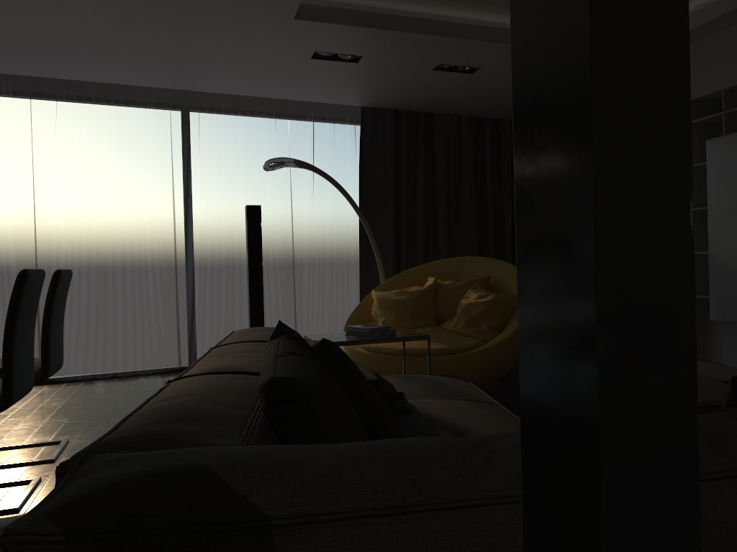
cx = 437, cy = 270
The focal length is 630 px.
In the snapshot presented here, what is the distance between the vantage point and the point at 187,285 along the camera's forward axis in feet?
19.4

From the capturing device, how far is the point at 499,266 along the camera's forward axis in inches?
200

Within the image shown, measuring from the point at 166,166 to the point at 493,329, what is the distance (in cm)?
346

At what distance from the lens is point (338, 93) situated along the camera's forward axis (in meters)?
5.70

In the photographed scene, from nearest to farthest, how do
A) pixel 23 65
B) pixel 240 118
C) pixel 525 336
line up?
pixel 525 336, pixel 23 65, pixel 240 118

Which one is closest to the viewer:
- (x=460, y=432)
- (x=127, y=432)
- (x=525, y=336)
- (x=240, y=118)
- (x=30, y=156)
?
(x=525, y=336)

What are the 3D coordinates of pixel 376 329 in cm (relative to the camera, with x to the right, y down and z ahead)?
(-34, 32, 342)

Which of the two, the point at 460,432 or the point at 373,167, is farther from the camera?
the point at 373,167

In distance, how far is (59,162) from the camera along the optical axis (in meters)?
5.39

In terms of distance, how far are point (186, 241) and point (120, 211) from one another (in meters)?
0.62

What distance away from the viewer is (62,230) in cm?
543

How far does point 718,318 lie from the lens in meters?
4.44

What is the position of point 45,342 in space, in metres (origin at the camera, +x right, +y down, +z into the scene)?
(-1.96, 0.36, 3.16)

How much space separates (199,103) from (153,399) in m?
5.19

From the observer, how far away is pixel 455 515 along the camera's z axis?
0.74 metres

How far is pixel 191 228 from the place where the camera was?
5.91m

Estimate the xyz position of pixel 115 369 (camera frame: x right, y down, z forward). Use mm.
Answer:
(-2888, 890, 5666)

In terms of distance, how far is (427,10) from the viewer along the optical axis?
4.35 m

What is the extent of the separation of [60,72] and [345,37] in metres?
2.38

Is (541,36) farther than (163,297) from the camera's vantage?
No

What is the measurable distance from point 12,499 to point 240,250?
3.70 metres

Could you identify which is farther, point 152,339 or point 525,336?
point 152,339

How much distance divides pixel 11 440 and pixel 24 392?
1.25 metres
